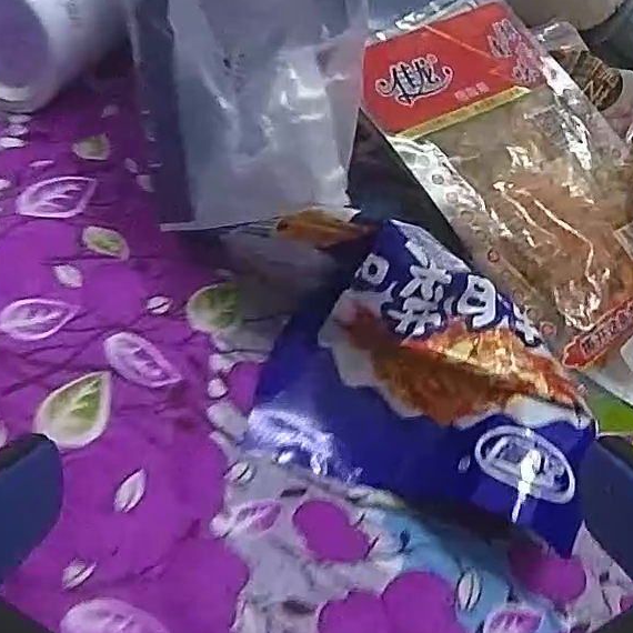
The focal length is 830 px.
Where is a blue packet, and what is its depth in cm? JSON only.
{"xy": [409, 383], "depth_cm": 24.4}
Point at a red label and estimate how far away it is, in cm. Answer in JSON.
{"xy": [458, 67], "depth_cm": 35.2}
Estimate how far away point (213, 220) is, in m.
0.237
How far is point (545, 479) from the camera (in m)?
0.214
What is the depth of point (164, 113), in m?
0.242
